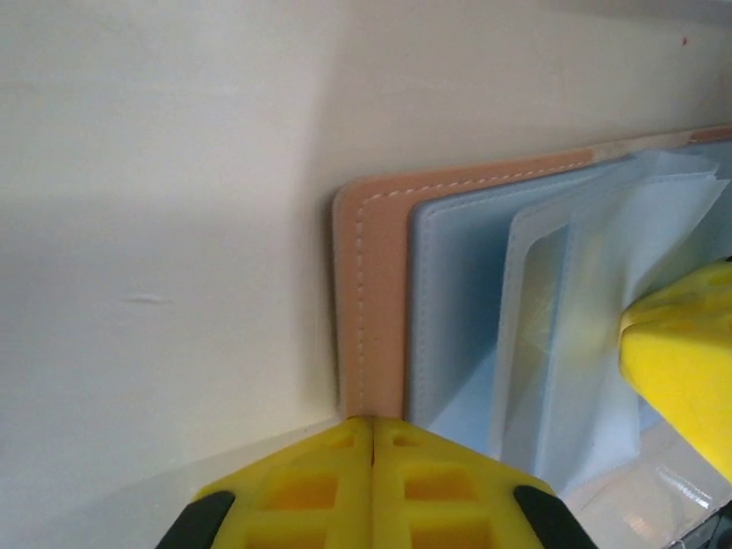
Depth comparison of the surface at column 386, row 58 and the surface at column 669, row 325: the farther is the surface at column 669, row 325.
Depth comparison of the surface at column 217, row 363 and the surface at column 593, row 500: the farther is the surface at column 593, row 500.
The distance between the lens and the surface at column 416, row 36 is seven centimetres.
